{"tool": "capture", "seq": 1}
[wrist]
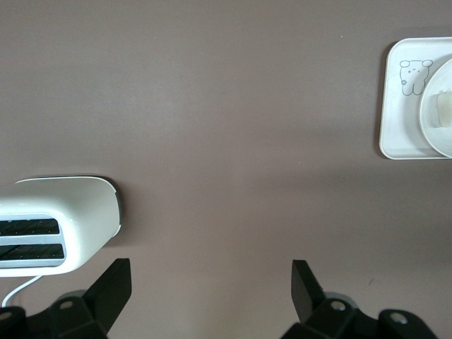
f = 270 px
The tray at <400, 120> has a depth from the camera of 20.6 in.
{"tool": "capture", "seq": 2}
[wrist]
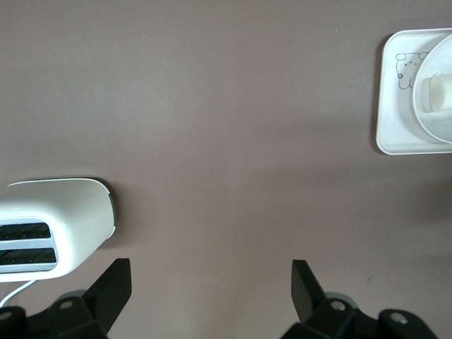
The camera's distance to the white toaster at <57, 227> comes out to 15.8 in.
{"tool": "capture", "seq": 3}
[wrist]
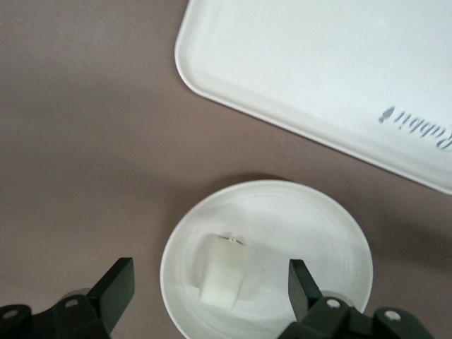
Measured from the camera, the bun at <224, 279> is 9.8 in away.
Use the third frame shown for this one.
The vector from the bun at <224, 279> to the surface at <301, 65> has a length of 7.9 in.
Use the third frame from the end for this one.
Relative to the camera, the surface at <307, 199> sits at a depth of 22.2 in.
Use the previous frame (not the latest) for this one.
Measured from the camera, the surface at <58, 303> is 4.2 in away.
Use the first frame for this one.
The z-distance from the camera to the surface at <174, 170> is 21.9 in.
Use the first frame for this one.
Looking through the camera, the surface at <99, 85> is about 20.6 in away.
